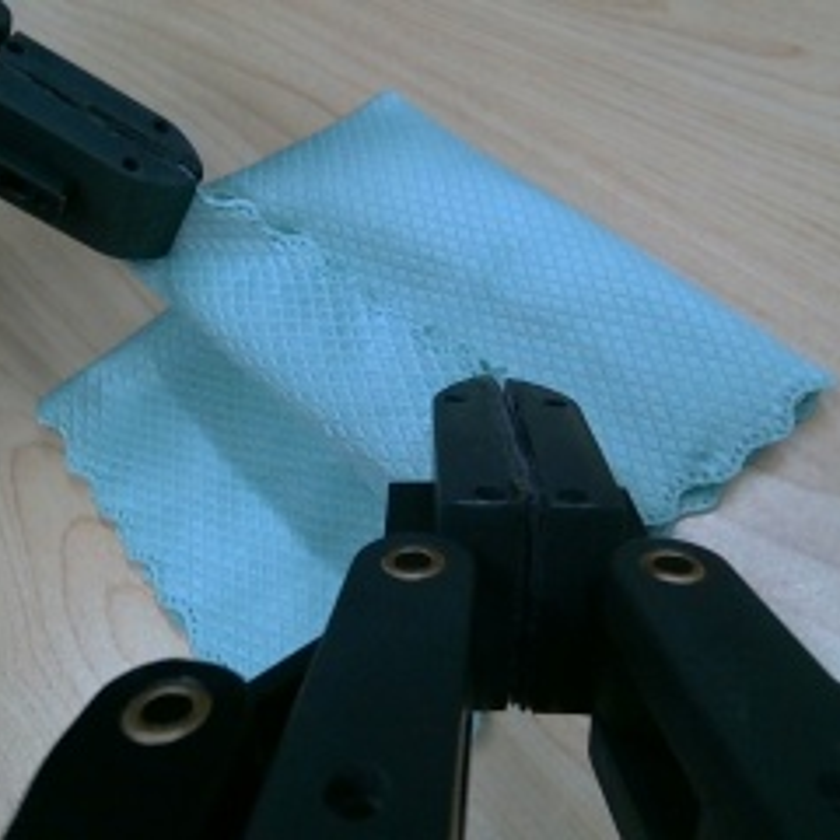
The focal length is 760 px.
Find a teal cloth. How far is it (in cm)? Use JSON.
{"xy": [250, 512], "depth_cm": 16.2}
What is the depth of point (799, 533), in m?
0.139
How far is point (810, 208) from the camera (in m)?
0.180
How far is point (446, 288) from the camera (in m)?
0.170
